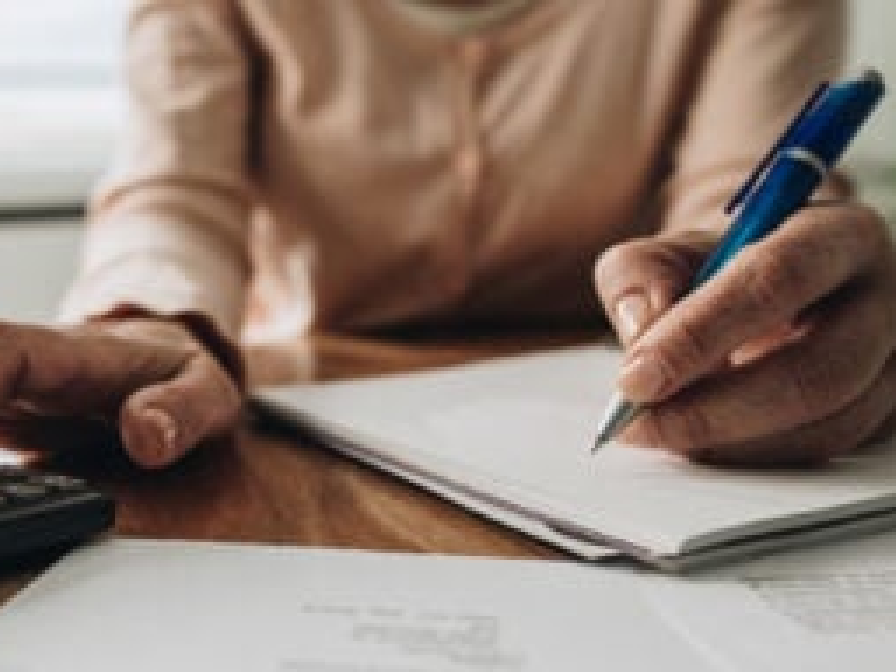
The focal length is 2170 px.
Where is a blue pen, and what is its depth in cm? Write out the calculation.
Location: (778, 187)
Endpoints: (593, 449), (866, 71)
Span in pixels = sqrt((866 - 593)^2 + (449 - 71)^2) = 466 px
Real span: about 13.6 cm
Distance = focal length * real span / span in pixels = 2170 * 13.6 / 466 = 63.3 cm
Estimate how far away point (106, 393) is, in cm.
67.5
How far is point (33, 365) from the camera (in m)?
0.651
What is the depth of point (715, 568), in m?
0.549
